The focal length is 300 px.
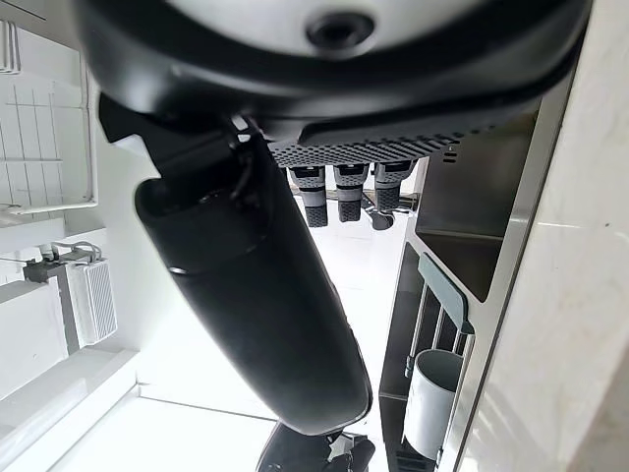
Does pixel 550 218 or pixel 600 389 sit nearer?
pixel 600 389

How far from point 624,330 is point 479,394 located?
0.154 metres

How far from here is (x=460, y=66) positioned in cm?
4.6

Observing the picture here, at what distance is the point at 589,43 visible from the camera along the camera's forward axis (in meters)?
0.179

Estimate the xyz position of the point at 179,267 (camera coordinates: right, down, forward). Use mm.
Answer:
(-28, 5, 61)

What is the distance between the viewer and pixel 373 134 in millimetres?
60

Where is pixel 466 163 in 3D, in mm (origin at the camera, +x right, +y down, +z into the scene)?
(237, -126, 463)

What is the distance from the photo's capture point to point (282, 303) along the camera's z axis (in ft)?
0.213

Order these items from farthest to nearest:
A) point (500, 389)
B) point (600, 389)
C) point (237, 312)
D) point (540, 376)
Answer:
1. point (500, 389)
2. point (540, 376)
3. point (600, 389)
4. point (237, 312)

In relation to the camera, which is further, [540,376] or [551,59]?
[540,376]

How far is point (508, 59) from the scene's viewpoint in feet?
0.149

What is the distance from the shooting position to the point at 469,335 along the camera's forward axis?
0.293 metres

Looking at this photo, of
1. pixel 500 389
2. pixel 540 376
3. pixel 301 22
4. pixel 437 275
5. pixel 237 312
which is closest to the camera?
pixel 301 22

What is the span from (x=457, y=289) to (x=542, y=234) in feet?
0.430

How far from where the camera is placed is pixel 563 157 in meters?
0.191

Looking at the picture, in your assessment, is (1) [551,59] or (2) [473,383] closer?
(1) [551,59]

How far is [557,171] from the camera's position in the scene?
19.6 cm

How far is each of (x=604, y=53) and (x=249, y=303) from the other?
23.9 centimetres

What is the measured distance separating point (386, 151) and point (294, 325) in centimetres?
5.8

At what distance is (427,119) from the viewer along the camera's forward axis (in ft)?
0.182

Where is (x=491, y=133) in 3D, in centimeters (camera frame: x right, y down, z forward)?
(26.7, -16.7, 44.6)

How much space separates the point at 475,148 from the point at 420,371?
0.339 meters
